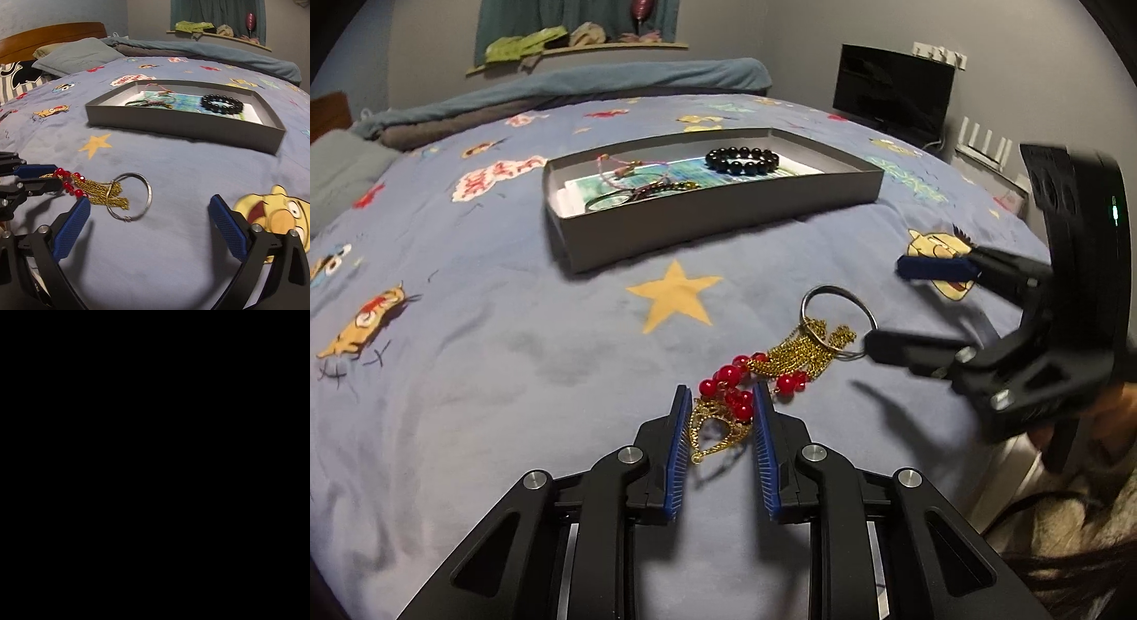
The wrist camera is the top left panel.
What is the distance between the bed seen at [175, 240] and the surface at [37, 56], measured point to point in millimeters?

1421 millimetres

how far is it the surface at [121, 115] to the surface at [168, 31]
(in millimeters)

2394 millimetres

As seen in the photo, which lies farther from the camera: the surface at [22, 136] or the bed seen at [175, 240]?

the surface at [22, 136]

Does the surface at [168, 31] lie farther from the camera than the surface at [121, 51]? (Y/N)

Y

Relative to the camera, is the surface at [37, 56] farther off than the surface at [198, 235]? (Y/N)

Y

